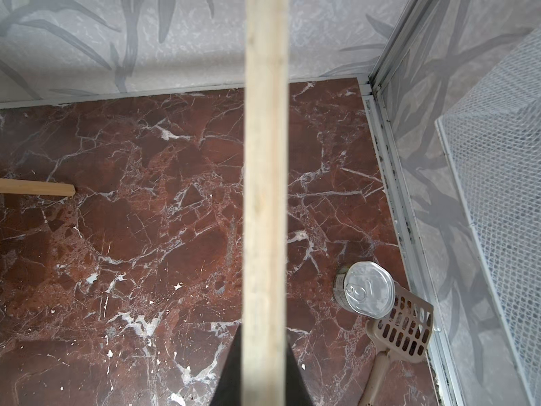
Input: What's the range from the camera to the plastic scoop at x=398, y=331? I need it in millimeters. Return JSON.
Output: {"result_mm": 371}
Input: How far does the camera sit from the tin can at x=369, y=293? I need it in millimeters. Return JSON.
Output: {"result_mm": 352}
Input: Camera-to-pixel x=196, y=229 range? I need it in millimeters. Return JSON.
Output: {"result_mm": 427}
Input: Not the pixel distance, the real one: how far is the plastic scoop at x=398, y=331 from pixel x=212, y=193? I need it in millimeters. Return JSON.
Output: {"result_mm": 387}
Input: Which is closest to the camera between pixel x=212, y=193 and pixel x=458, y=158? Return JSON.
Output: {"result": "pixel x=458, y=158"}
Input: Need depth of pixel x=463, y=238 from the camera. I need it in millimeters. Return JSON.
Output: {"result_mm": 392}
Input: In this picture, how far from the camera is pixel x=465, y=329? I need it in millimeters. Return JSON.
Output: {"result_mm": 401}
